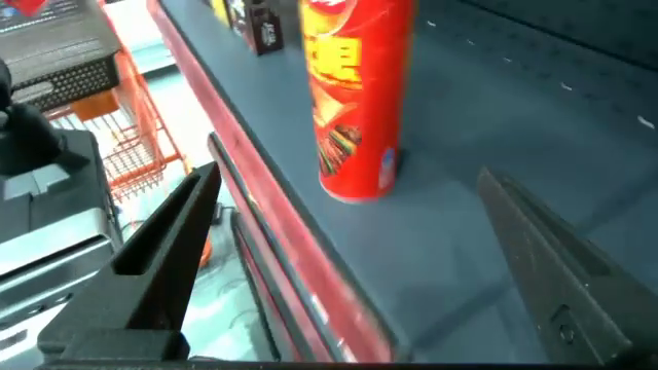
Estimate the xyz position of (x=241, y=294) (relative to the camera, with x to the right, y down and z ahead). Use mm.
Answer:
(-344, 439, 1330)

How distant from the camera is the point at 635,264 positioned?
237 millimetres

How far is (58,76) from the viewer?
0.63 m

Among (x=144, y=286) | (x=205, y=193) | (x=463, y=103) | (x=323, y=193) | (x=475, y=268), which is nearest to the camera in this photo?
(x=144, y=286)

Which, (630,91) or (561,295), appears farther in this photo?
(630,91)

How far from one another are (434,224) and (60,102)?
0.75m

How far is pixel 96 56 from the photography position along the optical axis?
2.114 feet

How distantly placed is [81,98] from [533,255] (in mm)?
825

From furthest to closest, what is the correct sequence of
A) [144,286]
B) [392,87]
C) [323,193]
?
1. [323,193]
2. [392,87]
3. [144,286]

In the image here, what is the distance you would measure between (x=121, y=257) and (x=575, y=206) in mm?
317

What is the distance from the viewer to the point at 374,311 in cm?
22.4

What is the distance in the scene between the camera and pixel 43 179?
46.4 centimetres

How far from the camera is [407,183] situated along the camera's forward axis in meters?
0.30

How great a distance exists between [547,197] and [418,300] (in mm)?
149

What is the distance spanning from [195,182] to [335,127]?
132 millimetres

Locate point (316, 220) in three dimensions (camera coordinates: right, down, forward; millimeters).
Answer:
(-10, 31, 280)

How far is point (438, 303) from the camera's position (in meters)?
0.23

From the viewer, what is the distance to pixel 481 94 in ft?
1.26

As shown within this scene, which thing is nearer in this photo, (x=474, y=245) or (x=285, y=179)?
(x=474, y=245)

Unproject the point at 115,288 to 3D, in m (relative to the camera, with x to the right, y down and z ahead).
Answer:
(-0.046, 0.023, 0.072)

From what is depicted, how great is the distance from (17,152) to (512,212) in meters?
0.58

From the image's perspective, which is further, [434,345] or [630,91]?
[630,91]

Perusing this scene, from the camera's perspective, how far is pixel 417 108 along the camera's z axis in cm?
37.4
